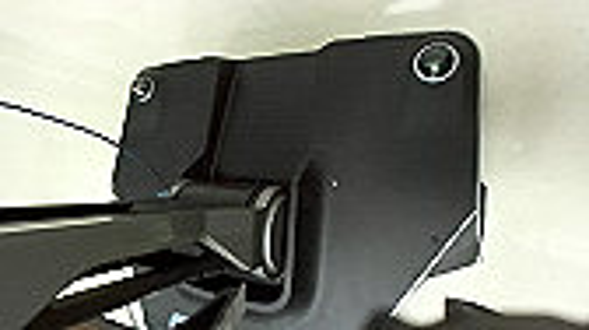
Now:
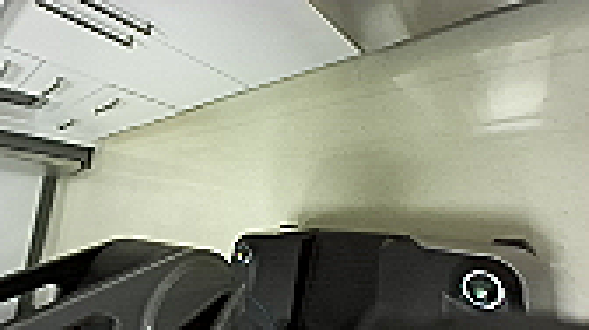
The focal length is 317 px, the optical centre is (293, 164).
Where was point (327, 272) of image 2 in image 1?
[252, 97]
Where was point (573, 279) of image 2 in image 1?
[498, 103]
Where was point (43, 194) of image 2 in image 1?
out of view
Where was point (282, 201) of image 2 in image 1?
hidden
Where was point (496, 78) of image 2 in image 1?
out of view
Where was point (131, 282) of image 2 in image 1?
out of view
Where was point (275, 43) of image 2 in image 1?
out of view
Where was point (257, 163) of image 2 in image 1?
[162, 20]
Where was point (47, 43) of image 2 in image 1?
out of view
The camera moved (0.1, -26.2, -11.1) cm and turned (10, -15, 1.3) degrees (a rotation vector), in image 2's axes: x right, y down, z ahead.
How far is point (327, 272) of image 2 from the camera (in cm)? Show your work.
In image 1: (252, 97)
Lens distortion: small
Corrected for the turn = (252, 97) rotated by (-10, 15, -1.3) degrees = (335, 154)
Disparity in y = 154 - 272 = -118 px
Pixels from centre = 154 - 164 = -10 px
Depth = (focal length · move down - pixels from centre · move ahead) / disparity = (317 · (-26.2) - (-10) · (-11.1)) / (-118) = (-8305.4 - 111) / (-118) = -8416.4 / (-118) = 71.3 cm
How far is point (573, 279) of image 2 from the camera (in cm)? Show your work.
In image 1: (498, 103)
Lens distortion: small
Corrected for the turn = (498, 103) rotated by (-10, 15, -1.3) degrees = (635, 145)
Disparity in y = 145 - 279 = -134 px
Pixels from centre = 145 - 164 = -19 px
Depth = (focal length · move down - pixels from centre · move ahead) / disparity = (317 · (-26.2) - (-19) · (-11.1)) / (-134) = (-8305.4 - 210.9) / (-134) = -8516.3 / (-134) = 63.6 cm
